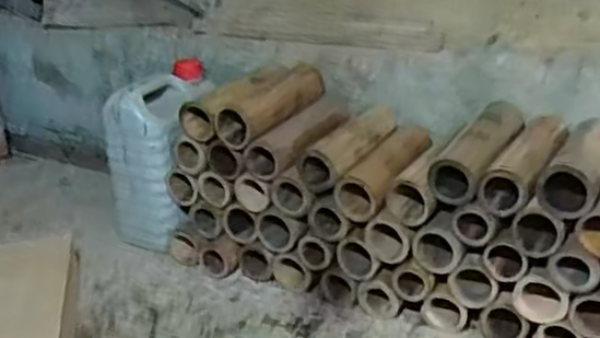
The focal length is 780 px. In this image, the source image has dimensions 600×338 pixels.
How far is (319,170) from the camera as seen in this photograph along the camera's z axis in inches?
36.87

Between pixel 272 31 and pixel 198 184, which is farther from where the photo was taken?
pixel 272 31

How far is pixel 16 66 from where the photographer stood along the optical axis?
4.678ft

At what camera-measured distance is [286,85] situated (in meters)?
1.027

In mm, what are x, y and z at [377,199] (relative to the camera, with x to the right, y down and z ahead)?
(89, 35, 900)

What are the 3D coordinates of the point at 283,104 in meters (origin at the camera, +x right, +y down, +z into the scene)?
(-0.021, -0.082, 0.998)

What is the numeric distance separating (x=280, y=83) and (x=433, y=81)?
0.201m

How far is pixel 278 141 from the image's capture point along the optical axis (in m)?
0.963

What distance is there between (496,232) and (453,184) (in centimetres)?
7.0

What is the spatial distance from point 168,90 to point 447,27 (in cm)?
39.3

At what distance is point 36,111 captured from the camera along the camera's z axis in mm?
1461

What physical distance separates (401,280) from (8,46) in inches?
33.71

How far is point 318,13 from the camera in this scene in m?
1.119

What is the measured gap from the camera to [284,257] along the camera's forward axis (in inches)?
39.66

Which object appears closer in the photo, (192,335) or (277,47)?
(192,335)

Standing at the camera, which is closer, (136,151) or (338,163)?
(338,163)

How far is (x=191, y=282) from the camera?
104.5 centimetres

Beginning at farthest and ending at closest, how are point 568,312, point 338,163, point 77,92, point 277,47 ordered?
point 77,92
point 277,47
point 338,163
point 568,312

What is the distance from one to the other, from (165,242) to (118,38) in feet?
1.211

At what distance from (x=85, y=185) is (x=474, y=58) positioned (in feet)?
2.280

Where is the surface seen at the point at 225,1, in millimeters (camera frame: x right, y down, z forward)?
(-112, -252, 1189)

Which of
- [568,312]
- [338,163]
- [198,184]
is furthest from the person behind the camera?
[198,184]

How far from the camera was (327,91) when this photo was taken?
1.073 meters
